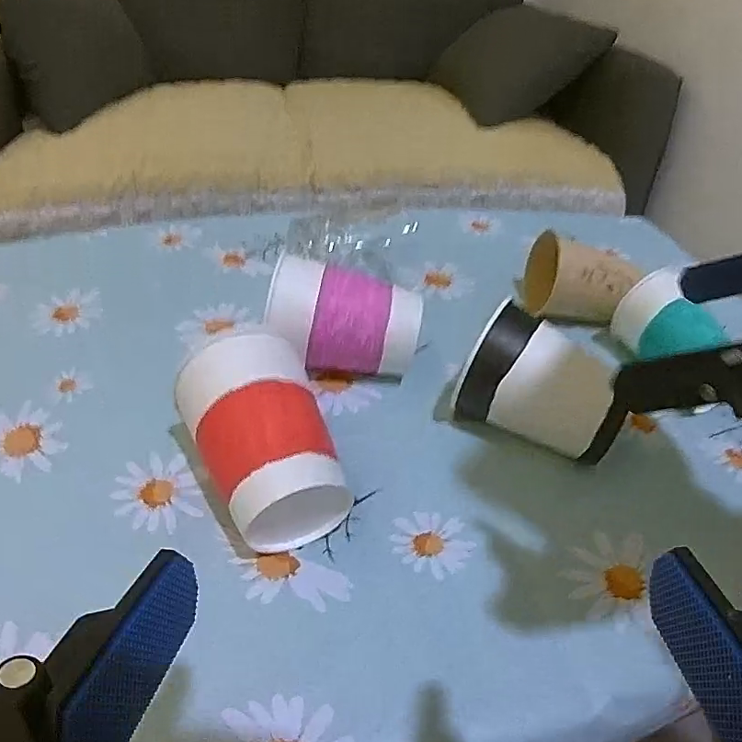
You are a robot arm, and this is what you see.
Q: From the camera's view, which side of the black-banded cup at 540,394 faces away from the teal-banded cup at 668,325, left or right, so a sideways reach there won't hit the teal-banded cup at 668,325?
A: Left
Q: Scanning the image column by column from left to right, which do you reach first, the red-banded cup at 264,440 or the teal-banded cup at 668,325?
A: The red-banded cup
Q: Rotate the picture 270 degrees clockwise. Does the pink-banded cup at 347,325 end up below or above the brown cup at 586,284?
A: Below
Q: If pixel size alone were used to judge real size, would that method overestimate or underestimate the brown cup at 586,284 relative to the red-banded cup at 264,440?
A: Underestimate
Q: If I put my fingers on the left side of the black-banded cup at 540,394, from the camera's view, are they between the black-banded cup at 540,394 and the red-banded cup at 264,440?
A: Yes
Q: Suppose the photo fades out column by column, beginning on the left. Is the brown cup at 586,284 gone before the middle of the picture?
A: No
